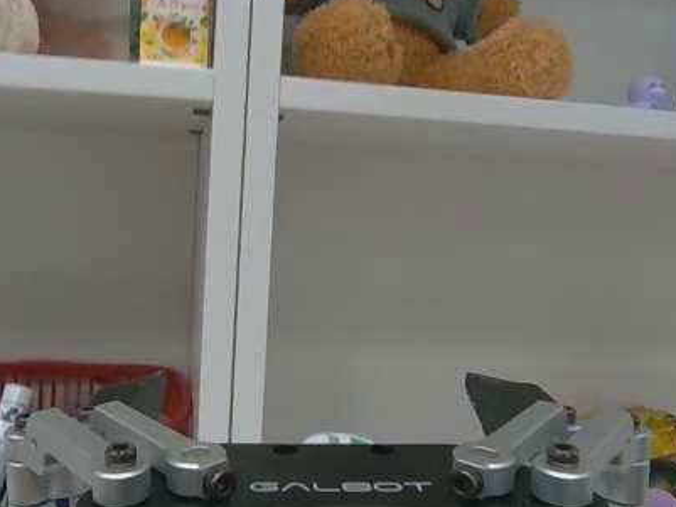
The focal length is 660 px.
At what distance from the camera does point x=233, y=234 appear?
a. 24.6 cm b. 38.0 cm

b. 38.0 cm

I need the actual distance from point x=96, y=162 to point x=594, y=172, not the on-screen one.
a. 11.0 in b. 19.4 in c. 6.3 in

b. 19.4 in

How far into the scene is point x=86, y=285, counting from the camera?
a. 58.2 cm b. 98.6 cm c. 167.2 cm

a. 58.2 cm

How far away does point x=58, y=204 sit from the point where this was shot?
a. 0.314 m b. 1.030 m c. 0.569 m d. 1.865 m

c. 0.569 m

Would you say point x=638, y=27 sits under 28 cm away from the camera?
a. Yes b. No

b. No

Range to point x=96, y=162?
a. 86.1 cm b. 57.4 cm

b. 57.4 cm

